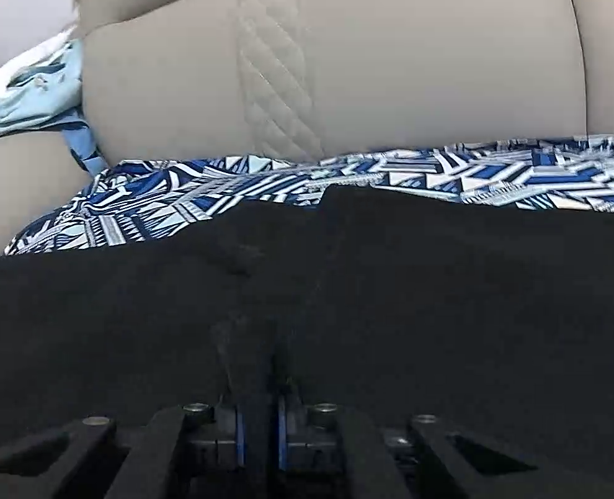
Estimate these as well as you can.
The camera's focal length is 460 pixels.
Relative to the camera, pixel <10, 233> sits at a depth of 48 cm.
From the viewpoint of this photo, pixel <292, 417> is 10 cm away.
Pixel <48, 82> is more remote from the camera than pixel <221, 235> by 37 cm.
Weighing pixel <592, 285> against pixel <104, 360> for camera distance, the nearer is pixel <592, 285>.
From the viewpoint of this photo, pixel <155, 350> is 20 cm away.
